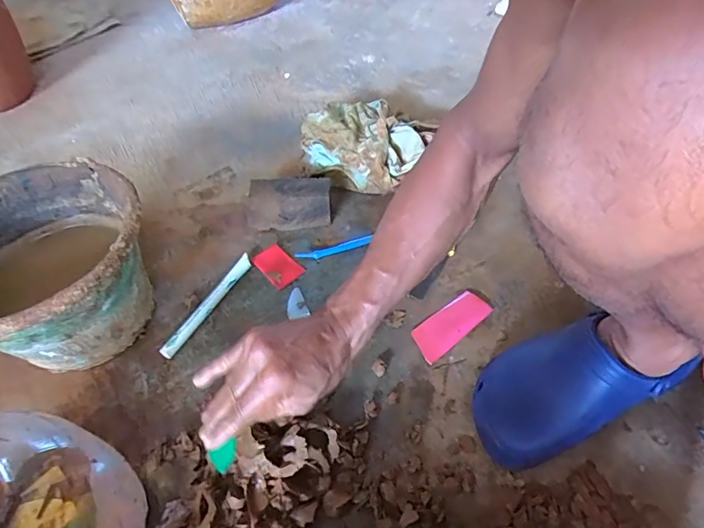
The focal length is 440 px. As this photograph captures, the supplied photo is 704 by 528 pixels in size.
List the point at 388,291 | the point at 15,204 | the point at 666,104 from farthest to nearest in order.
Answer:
the point at 15,204, the point at 388,291, the point at 666,104

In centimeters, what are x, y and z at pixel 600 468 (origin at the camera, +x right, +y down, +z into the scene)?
(24.8, 20.4, 43.8)

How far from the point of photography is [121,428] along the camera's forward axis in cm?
50.1

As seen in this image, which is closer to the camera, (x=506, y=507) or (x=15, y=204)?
(x=506, y=507)

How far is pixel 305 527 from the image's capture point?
1.367 ft

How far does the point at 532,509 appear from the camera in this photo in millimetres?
415

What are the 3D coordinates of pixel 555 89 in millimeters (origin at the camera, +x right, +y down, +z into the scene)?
(68, -58, 146)

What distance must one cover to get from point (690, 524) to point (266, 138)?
0.809m

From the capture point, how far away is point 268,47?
3.450 feet

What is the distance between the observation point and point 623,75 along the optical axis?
12.2 cm

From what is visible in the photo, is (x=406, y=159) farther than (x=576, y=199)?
Yes

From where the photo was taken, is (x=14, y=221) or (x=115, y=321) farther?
(x=14, y=221)

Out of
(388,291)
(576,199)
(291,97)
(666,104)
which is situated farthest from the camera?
(291,97)

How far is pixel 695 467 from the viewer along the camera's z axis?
0.432 metres

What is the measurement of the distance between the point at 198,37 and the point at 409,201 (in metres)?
0.997

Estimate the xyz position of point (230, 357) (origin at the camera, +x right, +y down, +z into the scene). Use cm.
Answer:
(-11.6, 8.9, 42.0)

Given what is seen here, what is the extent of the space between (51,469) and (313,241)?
407mm

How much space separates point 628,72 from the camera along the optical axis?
121mm

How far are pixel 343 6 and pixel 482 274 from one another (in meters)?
0.897

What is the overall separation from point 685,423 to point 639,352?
0.124m

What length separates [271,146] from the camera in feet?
2.733

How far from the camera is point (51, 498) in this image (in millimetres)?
439

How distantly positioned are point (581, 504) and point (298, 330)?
31.4cm
